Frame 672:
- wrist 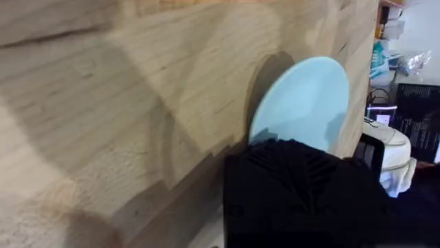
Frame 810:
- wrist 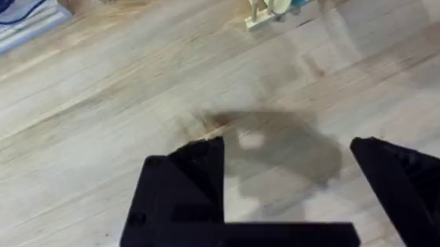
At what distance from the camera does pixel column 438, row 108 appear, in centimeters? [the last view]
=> About 41.7 cm from the camera.
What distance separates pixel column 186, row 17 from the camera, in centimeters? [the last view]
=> That's 46.0 cm.
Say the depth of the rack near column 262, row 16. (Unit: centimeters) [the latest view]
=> That's 43.4 cm.
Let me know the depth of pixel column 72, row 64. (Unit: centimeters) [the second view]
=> Estimated at 47.1 cm.
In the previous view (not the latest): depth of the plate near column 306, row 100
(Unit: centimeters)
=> 19.3 cm.
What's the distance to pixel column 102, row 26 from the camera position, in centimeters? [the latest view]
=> I'd say 47.1 cm.
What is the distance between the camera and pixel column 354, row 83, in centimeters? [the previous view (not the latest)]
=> It's roughly 51.8 cm from the lens.
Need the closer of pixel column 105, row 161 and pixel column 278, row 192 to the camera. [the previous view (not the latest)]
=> Looks like pixel column 105, row 161.
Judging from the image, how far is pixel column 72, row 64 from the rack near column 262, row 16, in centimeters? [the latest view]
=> That's roughly 31.9 cm.
